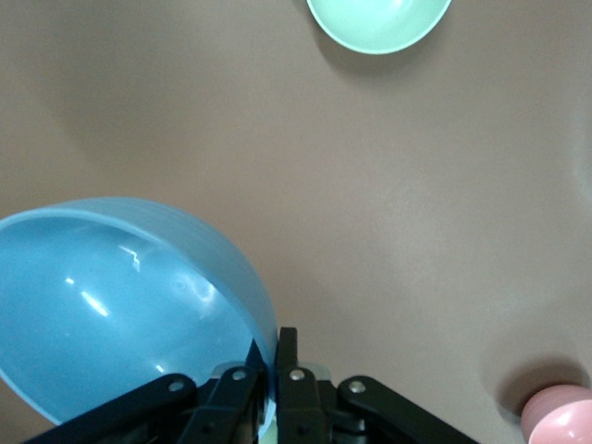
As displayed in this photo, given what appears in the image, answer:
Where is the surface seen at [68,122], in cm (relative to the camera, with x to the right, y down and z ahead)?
(-25.2, -11.3, 38.9)

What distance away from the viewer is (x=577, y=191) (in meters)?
0.421

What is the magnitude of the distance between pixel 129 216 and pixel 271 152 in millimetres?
302

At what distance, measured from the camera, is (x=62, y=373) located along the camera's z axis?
15.8cm

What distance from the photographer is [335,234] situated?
43.6 centimetres

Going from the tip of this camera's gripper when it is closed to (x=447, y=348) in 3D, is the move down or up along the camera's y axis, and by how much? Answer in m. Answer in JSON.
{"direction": "down", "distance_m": 0.107}

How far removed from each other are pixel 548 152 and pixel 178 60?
422mm

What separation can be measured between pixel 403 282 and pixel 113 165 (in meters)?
0.377

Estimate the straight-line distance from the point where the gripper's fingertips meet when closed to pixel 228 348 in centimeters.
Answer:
3.3

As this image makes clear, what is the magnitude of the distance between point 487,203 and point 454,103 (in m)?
0.127

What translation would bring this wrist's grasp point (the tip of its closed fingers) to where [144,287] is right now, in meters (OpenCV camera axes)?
(-0.067, -0.032, 0.014)

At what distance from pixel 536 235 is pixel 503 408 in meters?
0.278

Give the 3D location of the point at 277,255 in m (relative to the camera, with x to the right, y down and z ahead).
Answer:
(-0.027, 0.037, 0.445)

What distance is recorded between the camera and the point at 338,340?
1.600ft

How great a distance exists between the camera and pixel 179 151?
1.315ft

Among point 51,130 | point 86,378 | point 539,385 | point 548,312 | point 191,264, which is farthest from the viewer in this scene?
point 539,385

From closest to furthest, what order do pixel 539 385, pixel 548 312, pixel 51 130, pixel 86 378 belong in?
pixel 86 378 < pixel 51 130 < pixel 548 312 < pixel 539 385

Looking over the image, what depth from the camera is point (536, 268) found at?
45.5cm

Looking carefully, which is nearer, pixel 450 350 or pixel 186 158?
pixel 186 158

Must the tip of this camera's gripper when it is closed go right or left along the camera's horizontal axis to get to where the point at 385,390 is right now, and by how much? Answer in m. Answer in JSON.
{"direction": "right", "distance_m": 0.037}

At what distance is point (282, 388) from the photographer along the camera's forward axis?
4.33 inches

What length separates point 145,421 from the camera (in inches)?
3.84

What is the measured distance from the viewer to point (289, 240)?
438mm

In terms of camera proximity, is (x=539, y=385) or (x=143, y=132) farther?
(x=539, y=385)

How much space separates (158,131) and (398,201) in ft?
0.930

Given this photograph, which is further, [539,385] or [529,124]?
[539,385]

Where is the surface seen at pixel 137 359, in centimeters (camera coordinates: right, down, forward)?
(-8.1, 6.7, 17.9)
